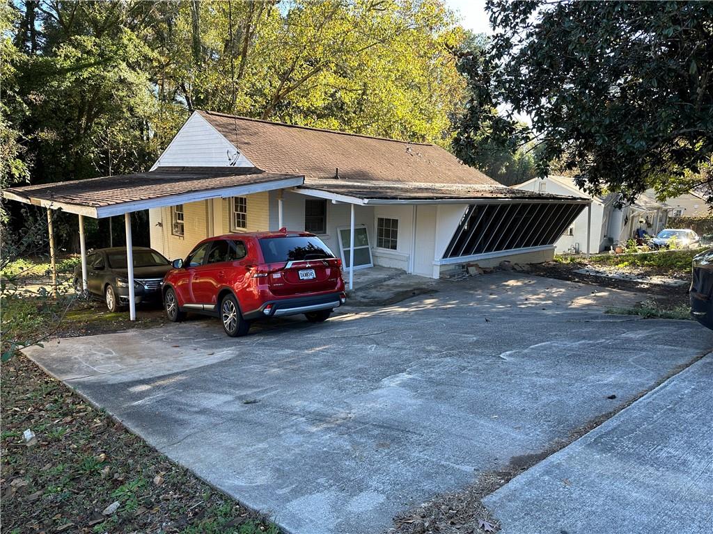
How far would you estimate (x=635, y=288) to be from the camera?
14.7m

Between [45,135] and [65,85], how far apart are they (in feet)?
11.2

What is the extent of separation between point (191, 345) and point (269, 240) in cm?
224

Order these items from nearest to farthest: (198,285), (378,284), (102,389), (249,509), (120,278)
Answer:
(249,509) → (102,389) → (198,285) → (120,278) → (378,284)

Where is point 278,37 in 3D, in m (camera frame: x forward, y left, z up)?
(23.44, 3.61, 10.57)

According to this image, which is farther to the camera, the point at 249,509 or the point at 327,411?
the point at 327,411

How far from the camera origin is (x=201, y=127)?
56.0ft

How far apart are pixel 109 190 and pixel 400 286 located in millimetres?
7899

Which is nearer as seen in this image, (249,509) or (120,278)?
(249,509)

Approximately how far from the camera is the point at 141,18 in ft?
83.4

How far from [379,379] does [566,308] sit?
7.18 meters

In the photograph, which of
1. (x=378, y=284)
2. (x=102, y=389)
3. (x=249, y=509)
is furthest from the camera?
(x=378, y=284)

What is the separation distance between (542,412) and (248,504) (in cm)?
280

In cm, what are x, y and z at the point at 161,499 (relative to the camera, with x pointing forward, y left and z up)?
(371, 142, -170)

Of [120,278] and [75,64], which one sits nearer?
[120,278]

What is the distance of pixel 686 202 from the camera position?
46.0m

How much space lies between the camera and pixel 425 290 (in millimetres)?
13961

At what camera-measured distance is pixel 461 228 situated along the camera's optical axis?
1506 centimetres

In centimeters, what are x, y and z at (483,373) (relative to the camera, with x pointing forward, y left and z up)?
(605, -151, -126)

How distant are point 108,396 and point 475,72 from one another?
1006cm

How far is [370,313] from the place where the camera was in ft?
37.5

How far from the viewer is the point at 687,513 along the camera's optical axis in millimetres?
3158

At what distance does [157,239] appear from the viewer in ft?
65.4
